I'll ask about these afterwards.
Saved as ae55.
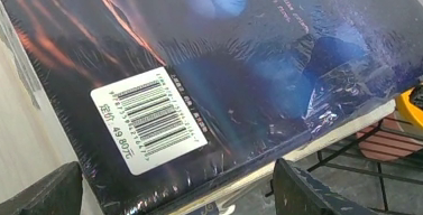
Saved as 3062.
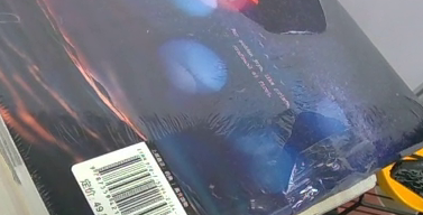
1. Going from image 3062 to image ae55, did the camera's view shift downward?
yes
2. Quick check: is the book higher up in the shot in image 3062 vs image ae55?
no
